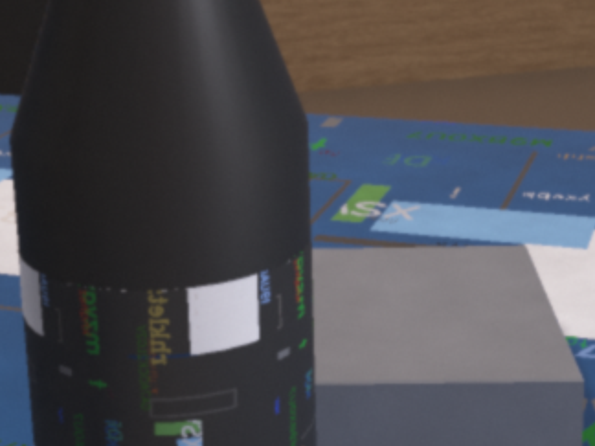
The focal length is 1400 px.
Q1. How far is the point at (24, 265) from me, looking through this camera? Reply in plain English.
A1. The depth is 10.8 inches.

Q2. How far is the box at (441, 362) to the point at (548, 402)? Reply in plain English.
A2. The distance is about 1.3 inches.

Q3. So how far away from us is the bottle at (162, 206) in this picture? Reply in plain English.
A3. Somewhere near 10.0 inches.

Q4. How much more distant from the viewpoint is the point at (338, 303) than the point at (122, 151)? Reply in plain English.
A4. Close to 8.6 inches.

